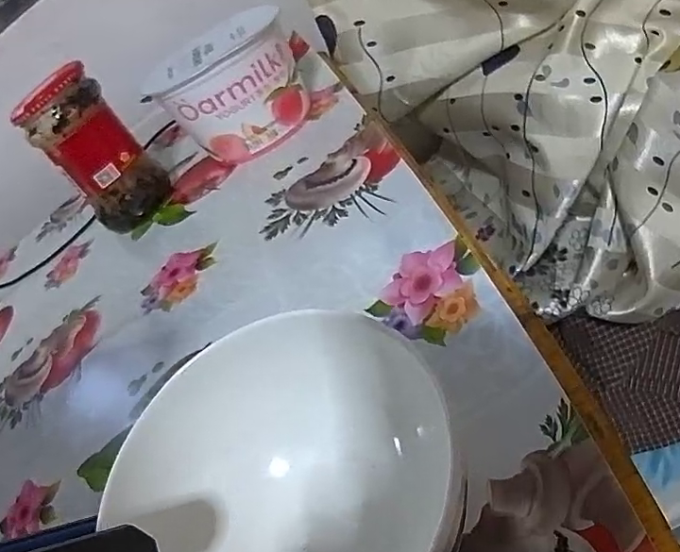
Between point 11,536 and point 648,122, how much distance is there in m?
0.472

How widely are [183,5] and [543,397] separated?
525 millimetres

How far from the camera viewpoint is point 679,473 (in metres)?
0.416

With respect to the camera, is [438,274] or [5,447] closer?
[438,274]

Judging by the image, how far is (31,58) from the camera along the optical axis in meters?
0.520

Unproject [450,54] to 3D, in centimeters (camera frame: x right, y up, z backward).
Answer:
(8.6, 19.1, -45.9)

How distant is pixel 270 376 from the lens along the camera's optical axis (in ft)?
0.585

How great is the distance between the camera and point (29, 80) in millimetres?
532

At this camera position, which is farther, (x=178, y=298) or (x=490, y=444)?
(x=178, y=298)

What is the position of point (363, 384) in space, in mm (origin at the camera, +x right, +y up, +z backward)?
(7, -31, -164)

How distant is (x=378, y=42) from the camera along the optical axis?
0.489 metres

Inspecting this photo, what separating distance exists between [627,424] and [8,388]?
49.3cm

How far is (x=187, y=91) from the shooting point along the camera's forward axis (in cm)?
37.6

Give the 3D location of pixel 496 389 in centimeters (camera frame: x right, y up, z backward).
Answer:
(5.4, -3.8, -19.3)

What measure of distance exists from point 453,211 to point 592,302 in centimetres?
23.0

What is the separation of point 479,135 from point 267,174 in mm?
184

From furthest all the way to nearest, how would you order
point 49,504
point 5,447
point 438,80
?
point 438,80 → point 5,447 → point 49,504

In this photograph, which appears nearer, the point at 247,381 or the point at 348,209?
the point at 247,381

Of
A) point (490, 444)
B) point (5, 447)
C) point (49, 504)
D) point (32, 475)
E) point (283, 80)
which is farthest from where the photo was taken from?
point (283, 80)

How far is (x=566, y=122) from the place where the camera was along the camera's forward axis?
0.388m

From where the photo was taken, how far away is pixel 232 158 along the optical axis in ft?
1.385

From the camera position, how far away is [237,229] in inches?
14.01

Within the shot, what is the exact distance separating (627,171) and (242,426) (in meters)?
0.327
